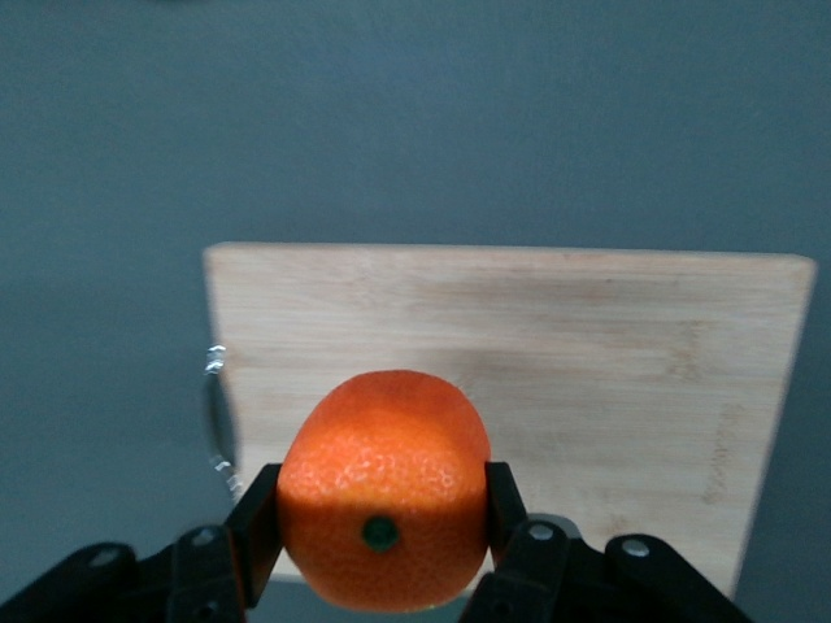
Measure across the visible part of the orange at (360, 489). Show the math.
Actual span ≈ 5.7 cm
Opposite edges: (277, 486), (486, 494)
Span in the image = √((486 - 277)² + (494 - 486)²) = 209 px
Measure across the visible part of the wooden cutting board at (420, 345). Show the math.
Actual span ≈ 34.0 cm
Opposite edges: (210, 296), (775, 428)
Span in the image = √((775 - 210)² + (428 - 296)²) = 580 px
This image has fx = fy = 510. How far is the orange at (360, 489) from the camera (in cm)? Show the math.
Distance = focal length × actual span / span in the image = 510 × 5.7 / 209 = 13.9 cm
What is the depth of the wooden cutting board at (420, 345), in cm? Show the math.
Distance = focal length × actual span / span in the image = 510 × 34.0 / 580 = 29.9 cm
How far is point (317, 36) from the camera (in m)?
0.26
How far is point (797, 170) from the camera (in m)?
0.26
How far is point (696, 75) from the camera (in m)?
0.25
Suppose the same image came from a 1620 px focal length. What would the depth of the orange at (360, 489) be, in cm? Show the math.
Distance = focal length × actual span / span in the image = 1620 × 5.7 / 209 = 44.2 cm
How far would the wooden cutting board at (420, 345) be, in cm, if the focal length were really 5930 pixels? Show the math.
Distance = focal length × actual span / span in the image = 5930 × 34.0 / 580 = 347.6 cm
